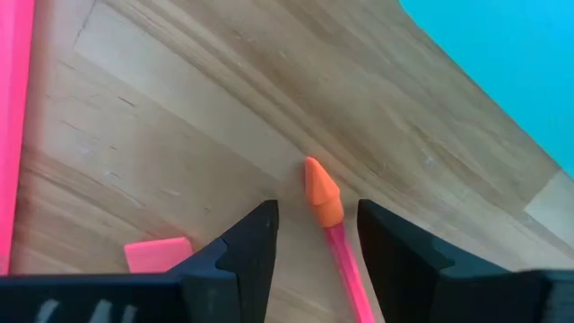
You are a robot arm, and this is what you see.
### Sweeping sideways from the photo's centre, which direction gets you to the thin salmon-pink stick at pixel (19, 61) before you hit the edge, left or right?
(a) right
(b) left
(b) left

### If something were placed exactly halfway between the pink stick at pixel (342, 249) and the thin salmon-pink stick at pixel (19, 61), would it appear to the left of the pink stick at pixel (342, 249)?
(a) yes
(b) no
(a) yes

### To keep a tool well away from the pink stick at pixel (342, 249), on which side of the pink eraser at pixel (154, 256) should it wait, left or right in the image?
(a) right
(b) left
(b) left

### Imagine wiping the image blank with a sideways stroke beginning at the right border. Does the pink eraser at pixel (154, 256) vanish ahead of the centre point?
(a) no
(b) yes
(a) no

